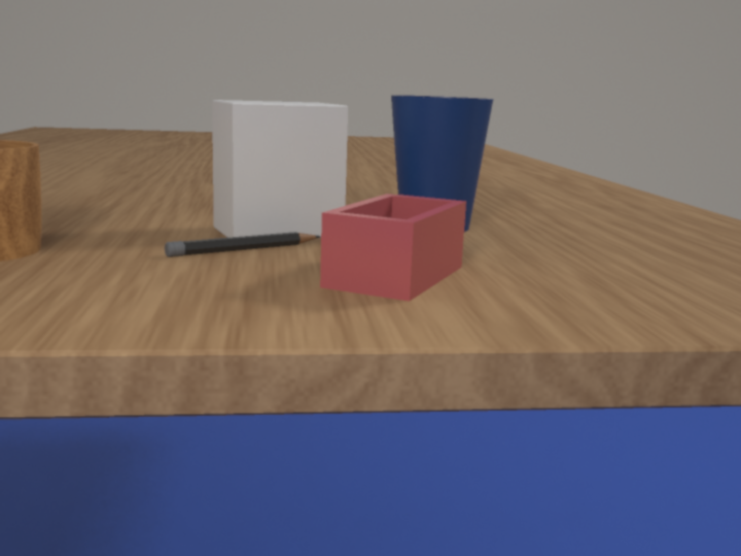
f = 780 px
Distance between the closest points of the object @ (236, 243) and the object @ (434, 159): 8.8 cm
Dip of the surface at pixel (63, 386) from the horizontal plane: 90 deg
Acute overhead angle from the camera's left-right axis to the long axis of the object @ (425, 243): 66 deg
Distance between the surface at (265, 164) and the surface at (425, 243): 16.3 cm
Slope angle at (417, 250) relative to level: 90 deg
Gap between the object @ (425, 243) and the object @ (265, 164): 7.0 cm
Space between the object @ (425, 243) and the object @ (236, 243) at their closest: 5.8 cm
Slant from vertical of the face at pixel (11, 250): 5 deg
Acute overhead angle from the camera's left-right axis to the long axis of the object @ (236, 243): 34 deg
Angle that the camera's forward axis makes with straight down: 76 deg
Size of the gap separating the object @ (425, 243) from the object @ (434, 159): 9.2 cm
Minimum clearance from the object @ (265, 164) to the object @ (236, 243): 1.5 cm
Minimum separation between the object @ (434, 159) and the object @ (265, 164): 4.8 cm
